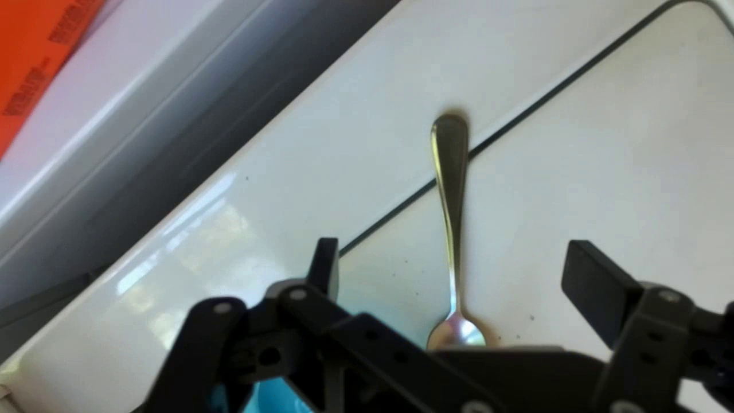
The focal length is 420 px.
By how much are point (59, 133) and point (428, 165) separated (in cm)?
21.3

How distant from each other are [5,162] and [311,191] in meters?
0.185

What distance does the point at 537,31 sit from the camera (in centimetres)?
20.9

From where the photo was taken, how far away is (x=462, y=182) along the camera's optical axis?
0.226 metres

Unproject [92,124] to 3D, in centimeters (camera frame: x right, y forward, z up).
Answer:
(-16.0, 24.2, 4.8)

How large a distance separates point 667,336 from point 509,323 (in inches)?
5.97

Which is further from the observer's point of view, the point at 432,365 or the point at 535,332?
the point at 535,332

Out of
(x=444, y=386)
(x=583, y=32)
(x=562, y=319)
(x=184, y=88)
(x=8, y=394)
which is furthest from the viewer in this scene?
(x=8, y=394)

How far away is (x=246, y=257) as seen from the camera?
25.4 cm

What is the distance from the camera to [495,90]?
8.55 inches

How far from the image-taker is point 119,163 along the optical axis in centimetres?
29.4

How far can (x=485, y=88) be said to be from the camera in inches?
8.56

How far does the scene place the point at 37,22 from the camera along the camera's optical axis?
0.685ft

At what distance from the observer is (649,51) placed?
0.203 meters

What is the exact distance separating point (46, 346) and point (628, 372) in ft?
1.136

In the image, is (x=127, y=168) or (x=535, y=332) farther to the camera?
(x=127, y=168)

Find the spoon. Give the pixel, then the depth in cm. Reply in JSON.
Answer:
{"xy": [451, 172], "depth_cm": 22.6}

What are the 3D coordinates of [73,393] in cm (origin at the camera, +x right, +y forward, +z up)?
(-20.7, 29.3, -12.9)
